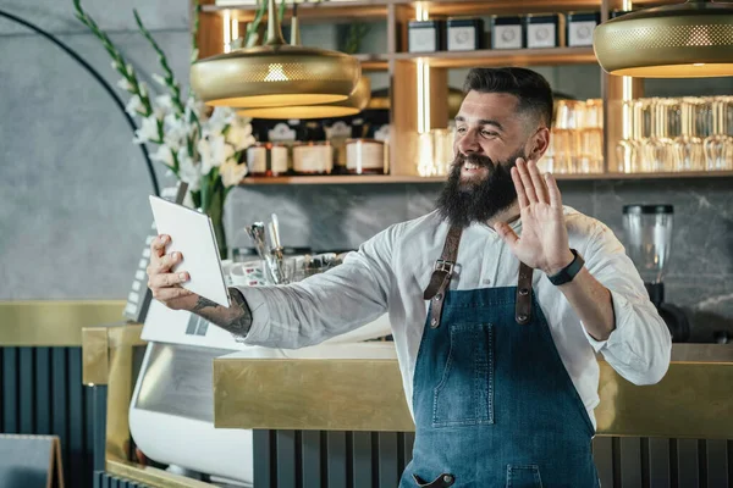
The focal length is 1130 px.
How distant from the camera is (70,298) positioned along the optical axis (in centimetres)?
496

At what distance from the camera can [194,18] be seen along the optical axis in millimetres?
4414

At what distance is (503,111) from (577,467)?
0.67 metres

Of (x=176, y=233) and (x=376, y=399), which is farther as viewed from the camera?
(x=376, y=399)

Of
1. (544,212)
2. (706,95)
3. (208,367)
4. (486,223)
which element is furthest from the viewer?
(706,95)

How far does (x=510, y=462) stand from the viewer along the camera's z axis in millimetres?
1961

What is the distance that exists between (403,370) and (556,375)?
1.05ft

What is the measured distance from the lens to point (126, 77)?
425cm

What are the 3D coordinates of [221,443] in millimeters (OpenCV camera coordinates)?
(-361, 498, 2812)

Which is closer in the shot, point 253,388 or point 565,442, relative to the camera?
point 565,442

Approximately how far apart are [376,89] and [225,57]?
198 cm

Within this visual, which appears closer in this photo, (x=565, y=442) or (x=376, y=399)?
(x=565, y=442)

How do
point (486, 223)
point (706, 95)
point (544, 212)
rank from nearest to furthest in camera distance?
point (544, 212) < point (486, 223) < point (706, 95)

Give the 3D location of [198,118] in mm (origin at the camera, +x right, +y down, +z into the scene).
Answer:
(-615, -458, 4129)

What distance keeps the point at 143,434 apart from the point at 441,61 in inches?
78.7

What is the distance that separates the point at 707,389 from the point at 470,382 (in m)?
0.53

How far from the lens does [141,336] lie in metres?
3.31

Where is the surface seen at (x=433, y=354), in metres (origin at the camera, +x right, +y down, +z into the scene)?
(0.12, 0.20, 2.05)

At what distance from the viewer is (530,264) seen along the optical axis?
1813 millimetres

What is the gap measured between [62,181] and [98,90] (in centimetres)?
43

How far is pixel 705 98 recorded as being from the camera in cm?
400

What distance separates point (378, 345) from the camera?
8.52 ft

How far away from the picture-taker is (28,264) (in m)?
4.99
